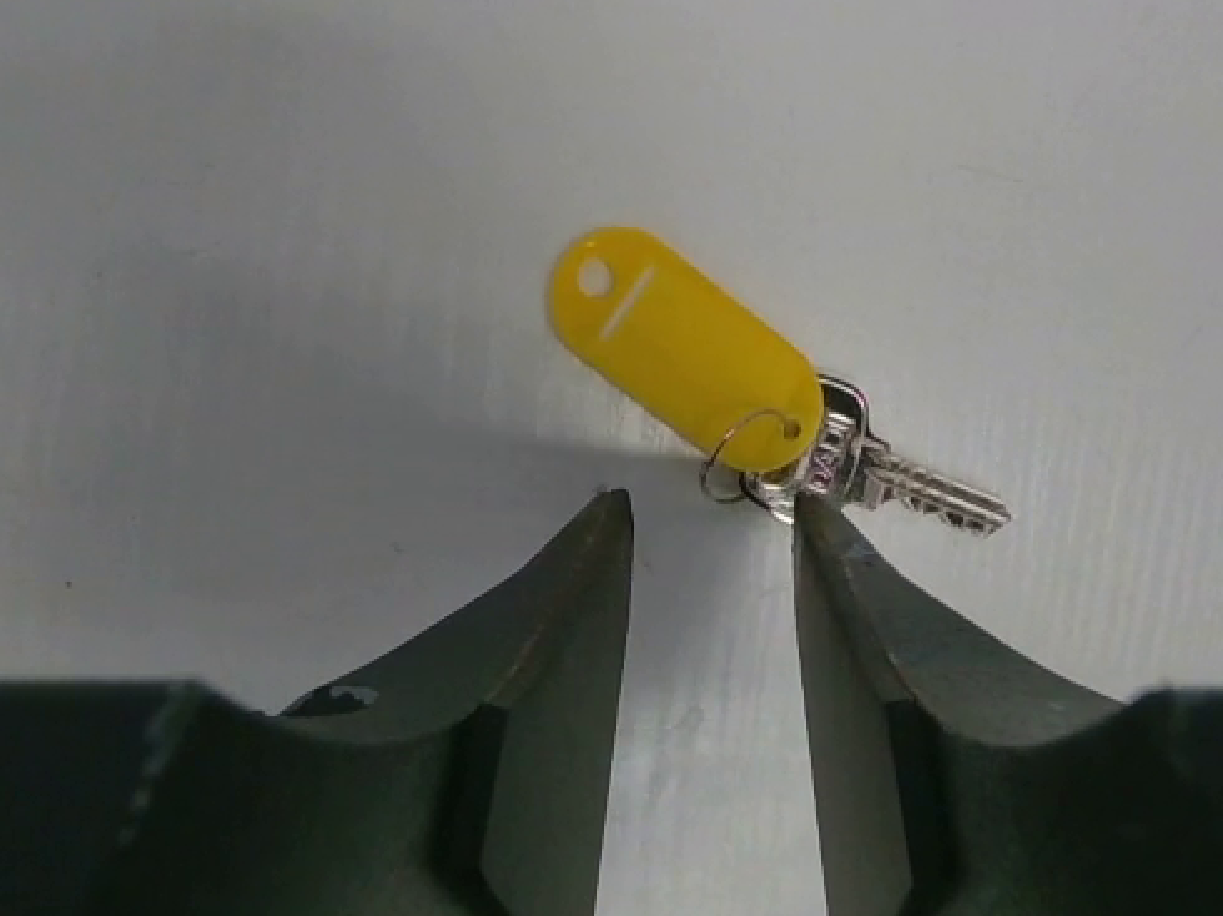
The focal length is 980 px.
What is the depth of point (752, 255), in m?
0.160
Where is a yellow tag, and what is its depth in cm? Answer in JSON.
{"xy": [632, 310], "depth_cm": 15.1}
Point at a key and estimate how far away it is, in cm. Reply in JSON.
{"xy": [849, 467], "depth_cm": 16.6}
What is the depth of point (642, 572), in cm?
15.7
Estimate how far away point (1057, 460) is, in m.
0.181
